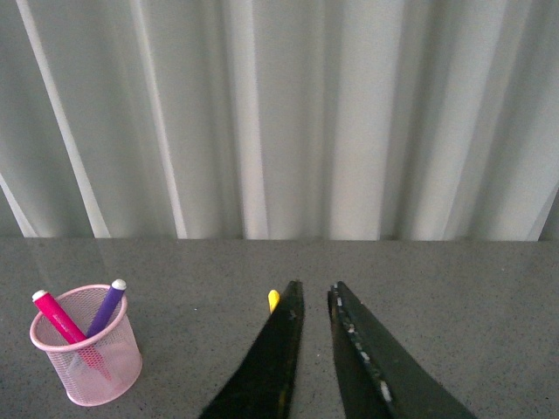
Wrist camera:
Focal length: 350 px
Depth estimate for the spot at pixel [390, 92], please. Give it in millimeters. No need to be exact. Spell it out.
five hundred millimetres
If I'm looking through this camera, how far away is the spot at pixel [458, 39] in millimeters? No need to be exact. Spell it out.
four hundred eighty-one millimetres
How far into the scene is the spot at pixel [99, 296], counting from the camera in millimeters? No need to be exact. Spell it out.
three hundred eighty-three millimetres
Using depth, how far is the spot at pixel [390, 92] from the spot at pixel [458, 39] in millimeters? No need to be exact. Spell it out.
one hundred thirteen millimetres
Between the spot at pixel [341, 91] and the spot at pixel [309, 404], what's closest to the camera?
the spot at pixel [309, 404]
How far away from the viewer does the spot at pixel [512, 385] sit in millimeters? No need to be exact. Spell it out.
three hundred seventy-seven millimetres
